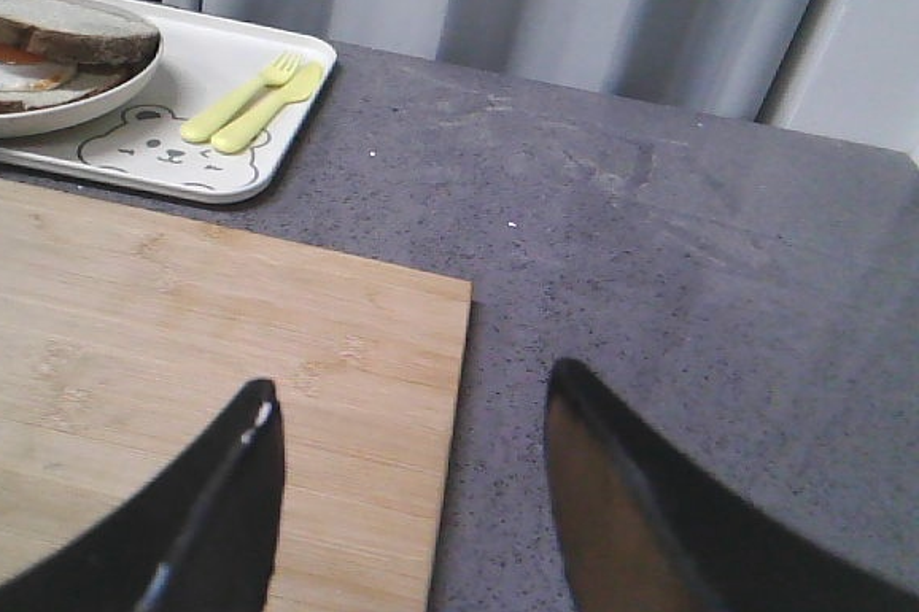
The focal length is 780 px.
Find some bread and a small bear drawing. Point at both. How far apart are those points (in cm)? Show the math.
Bread: pixel (62, 29), depth ~ 50.6 cm
Small bear drawing: pixel (143, 145), depth ~ 52.3 cm
Gap in the image plane ~ 8.6 cm
Depth gap = 52.3 - 50.6 = 1.7 cm
Distance = sqrt(gap in the image plane**2 + depth gap**2) = sqrt(8.6**2 + 1.7**2) = 8.8 cm
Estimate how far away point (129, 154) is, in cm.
51.0
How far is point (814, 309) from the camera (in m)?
0.49
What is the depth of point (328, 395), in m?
0.35
